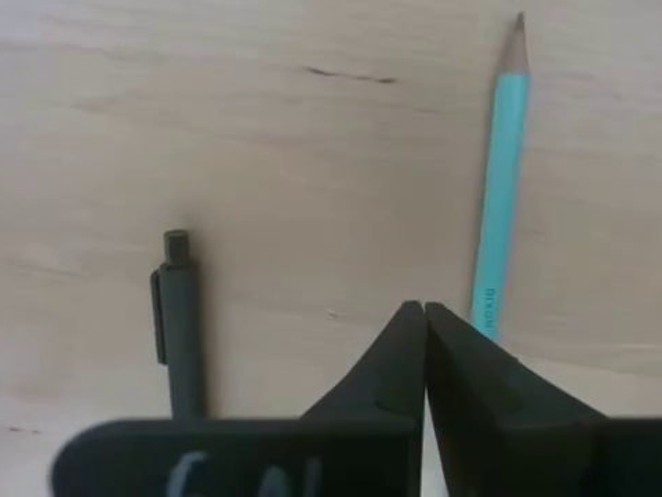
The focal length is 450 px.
fingertip-to-dark pen at 179,325 distance: 2.9 inches.
the teal pencil at 502,180 ahead of fingertips along the gripper's axis: 0.8 inches.
the teal pencil at 502,180 lateral offset from the gripper axis: Right: 0.7 inches.
up/down move to align with the teal pencil at 502,180 (tool frame): Up: 1.2 inches.
